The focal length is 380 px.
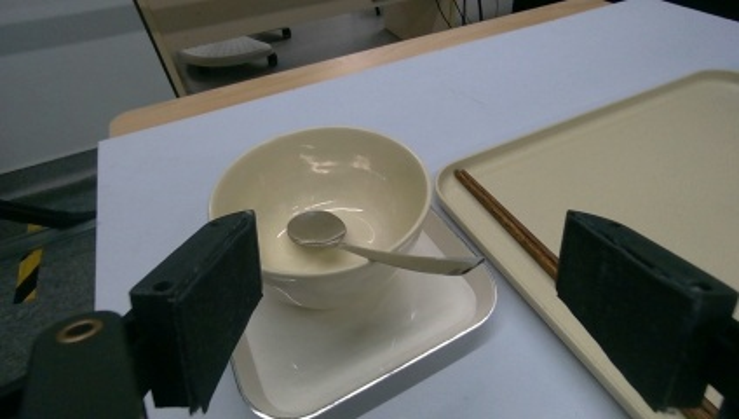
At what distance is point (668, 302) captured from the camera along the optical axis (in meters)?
0.066

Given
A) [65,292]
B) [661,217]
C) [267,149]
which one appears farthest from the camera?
[65,292]

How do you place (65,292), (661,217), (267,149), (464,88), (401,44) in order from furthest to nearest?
(65,292)
(401,44)
(464,88)
(661,217)
(267,149)

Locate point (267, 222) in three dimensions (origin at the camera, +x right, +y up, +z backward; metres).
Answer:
(-0.067, -0.008, -0.247)

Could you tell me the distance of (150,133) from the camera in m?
0.376

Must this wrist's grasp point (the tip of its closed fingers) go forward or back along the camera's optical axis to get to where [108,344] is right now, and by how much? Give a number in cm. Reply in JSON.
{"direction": "back", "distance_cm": 5.6}

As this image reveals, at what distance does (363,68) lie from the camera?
20.03 inches

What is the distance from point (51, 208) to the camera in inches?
48.80

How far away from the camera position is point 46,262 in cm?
108.4

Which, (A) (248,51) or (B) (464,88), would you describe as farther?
(A) (248,51)

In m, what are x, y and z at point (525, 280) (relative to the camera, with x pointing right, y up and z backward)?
(0.098, -0.044, -0.238)

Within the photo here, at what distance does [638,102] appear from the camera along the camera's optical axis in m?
0.377

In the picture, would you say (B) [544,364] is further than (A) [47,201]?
No

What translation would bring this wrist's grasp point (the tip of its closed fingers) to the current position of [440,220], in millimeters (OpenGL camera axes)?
(41, -1, -162)

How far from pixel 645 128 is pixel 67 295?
4.230ft

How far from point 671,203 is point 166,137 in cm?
44.1

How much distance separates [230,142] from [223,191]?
0.531 feet

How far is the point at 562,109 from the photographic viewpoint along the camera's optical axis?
1.252 feet

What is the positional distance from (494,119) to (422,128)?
7.2 centimetres

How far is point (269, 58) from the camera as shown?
1.842 meters

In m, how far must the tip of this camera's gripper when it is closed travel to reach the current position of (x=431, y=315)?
0.126

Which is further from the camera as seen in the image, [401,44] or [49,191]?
[49,191]

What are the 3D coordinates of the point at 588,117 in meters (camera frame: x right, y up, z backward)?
(0.206, 0.087, -0.355)

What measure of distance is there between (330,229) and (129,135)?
10.43 inches

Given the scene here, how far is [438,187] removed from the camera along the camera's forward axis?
29.2 cm

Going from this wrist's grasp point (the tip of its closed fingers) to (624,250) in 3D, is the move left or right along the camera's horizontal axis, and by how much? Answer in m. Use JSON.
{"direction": "right", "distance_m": 0.042}

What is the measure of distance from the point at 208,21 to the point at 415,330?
1.363 metres
